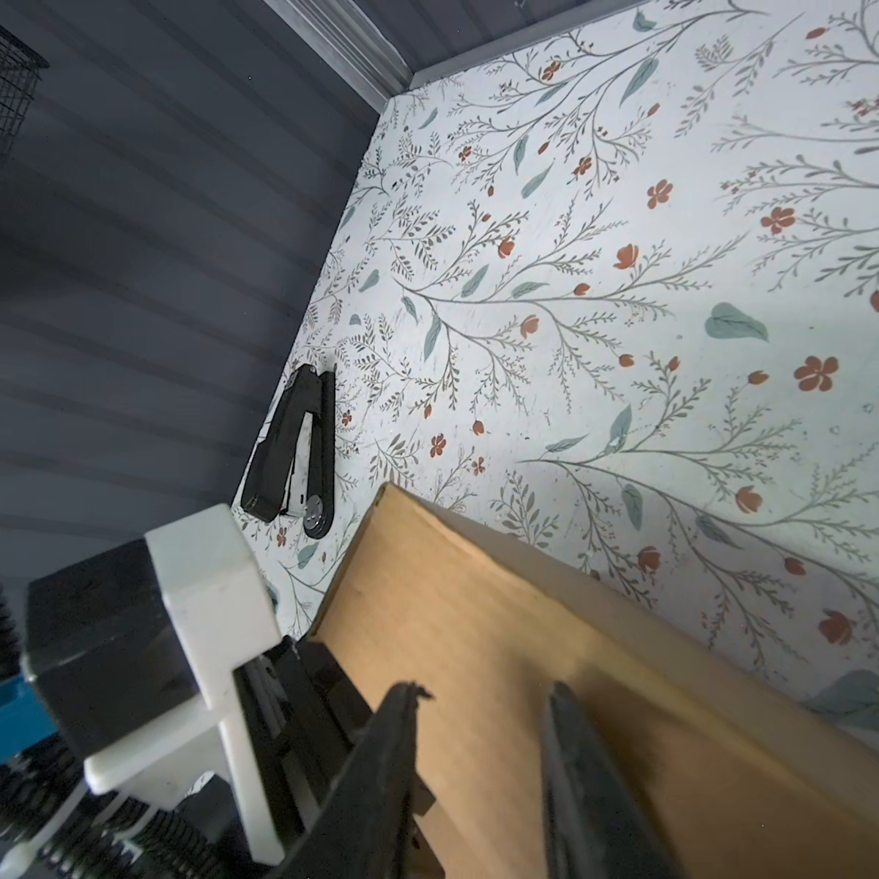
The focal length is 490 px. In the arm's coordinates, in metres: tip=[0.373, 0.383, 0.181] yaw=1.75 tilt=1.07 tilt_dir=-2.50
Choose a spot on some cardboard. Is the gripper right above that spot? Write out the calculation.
Cardboard: at (453, 609)
Where the gripper would land: (488, 709)
Offset right in the picture ≈ -0.011 m
Offset up in the picture ≈ 0.018 m
Picture right, in the arm's axes = (cos(yaw), sin(yaw)) = (cos(1.75), sin(1.75)) = (-0.178, 0.984)
Picture up, in the arm's axes = (-sin(yaw), cos(yaw)) = (-0.984, -0.178)
Move = offset right × picture right + offset up × picture up = -0.011 × (-0.178, 0.984) + 0.018 × (-0.984, -0.178) = (-0.016, -0.014) m
Goal = tip + move = (0.373, 0.383) + (-0.016, -0.014) = (0.357, 0.369) m
Distance to move = √((-0.016)² + (-0.014)²) = 0.021 m
Lined up (within 0.02 m)? 0.021 ≥ 0.02, so no
